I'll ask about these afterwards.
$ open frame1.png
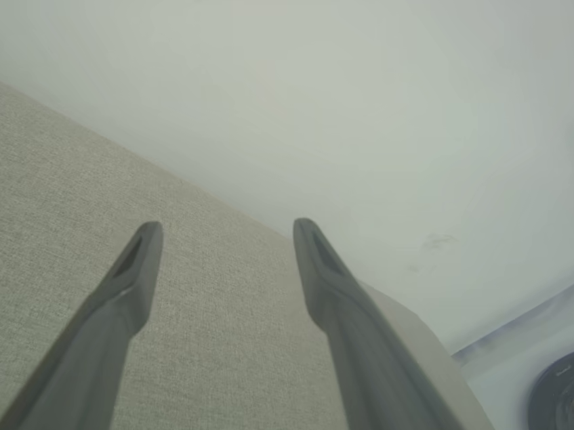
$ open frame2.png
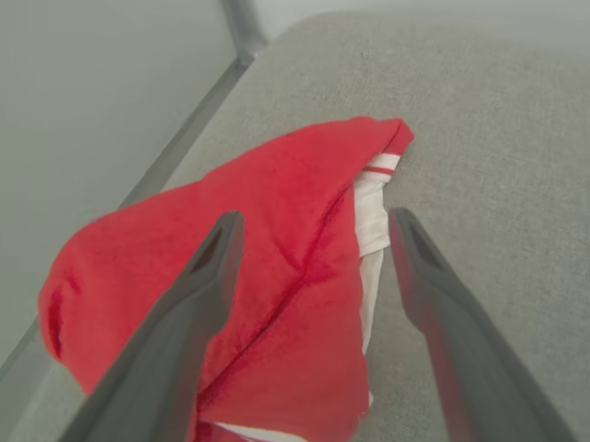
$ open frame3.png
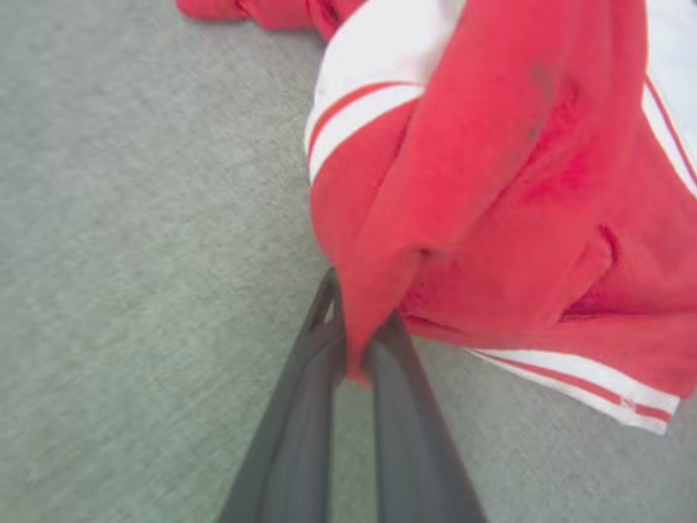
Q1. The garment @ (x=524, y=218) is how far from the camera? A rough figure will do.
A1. 0.09 m.

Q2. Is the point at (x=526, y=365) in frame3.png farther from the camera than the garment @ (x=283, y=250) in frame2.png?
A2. No.

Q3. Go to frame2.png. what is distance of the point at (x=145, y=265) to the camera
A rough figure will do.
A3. 0.19 m.

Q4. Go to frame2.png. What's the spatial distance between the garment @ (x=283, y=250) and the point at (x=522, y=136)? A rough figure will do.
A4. 0.18 m.

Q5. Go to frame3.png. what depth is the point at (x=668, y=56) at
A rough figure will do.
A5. 0.15 m.

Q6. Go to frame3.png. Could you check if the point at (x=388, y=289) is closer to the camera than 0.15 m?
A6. Yes.

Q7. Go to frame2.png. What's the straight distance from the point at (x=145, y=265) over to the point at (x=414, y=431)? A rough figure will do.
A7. 0.16 m.

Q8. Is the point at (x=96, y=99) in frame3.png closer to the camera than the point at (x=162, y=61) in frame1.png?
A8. Yes.

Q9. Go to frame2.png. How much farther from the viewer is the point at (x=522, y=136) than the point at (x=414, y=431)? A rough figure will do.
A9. 0.05 m.

